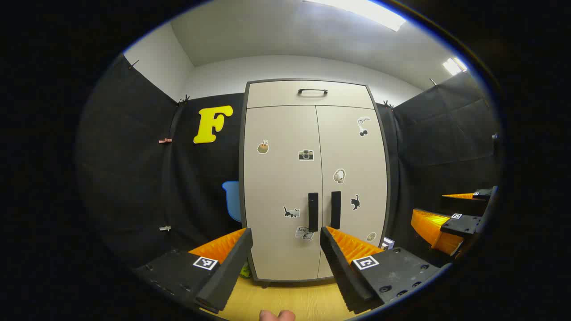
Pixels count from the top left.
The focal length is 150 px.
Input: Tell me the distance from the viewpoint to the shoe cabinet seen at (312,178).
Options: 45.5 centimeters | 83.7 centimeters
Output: 45.5 centimeters
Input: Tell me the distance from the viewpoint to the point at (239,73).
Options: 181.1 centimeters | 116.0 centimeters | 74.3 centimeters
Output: 116.0 centimeters
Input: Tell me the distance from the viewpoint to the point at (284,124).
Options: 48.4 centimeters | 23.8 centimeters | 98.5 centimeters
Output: 48.4 centimeters
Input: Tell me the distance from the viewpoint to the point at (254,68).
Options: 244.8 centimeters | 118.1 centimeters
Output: 118.1 centimeters
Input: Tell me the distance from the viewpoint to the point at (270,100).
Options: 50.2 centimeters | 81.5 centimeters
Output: 50.2 centimeters
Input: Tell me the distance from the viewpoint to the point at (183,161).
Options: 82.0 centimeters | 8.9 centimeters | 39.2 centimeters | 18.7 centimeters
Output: 82.0 centimeters
